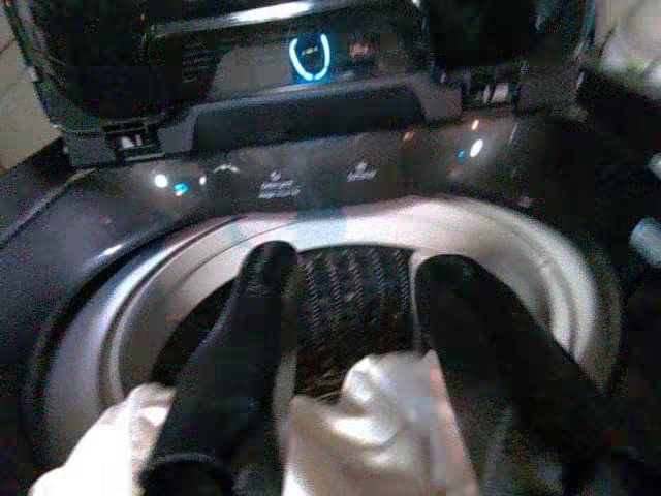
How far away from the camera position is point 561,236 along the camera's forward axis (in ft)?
1.25

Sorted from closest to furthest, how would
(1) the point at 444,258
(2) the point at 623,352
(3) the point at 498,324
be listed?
(3) the point at 498,324, (1) the point at 444,258, (2) the point at 623,352

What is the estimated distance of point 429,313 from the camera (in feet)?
0.31

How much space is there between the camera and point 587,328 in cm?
34.6

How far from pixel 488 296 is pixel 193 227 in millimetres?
397

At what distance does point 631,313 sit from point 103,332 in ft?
1.46

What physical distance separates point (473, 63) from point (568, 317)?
0.770 ft

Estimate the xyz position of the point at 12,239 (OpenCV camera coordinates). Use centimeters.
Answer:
(-26.9, -0.3, 35.2)

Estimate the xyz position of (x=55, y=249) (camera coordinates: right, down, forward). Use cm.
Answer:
(-25.0, 0.6, 37.8)

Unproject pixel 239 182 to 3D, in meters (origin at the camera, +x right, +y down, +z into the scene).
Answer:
(-0.091, -0.059, 0.414)

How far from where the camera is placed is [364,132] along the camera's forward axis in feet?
1.29

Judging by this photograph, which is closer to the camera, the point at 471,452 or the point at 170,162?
the point at 471,452

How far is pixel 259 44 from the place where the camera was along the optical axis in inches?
14.32

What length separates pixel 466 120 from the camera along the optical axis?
0.39 metres

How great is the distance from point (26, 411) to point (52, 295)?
0.10 metres

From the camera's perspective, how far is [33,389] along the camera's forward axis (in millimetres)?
320

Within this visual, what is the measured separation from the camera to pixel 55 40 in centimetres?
35.0

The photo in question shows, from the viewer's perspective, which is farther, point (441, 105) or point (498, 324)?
point (441, 105)

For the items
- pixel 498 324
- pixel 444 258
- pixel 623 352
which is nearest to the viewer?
pixel 498 324

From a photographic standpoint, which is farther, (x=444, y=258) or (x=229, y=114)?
(x=229, y=114)

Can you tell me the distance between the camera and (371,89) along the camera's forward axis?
0.37m

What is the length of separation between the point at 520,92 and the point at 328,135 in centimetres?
17.3

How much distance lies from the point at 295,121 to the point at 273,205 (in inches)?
3.38
